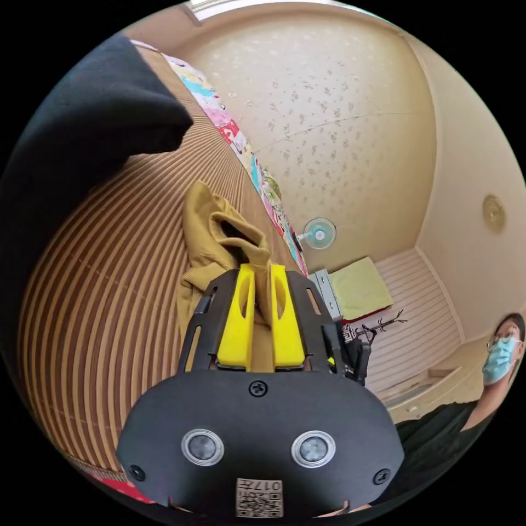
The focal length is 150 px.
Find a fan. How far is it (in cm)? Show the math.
Location: (318, 233)
Edges: (309, 246), (329, 220)
Apparent span = sqrt((329 - 309)^2 + (246 - 220)^2) = 33 px
True span ≈ 52.7 cm
Distance = focal length * true span / apparent span = 150 * 52.7 / 33 = 239.5 cm
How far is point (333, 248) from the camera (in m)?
3.214
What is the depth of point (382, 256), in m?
3.624
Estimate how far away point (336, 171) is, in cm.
195.5
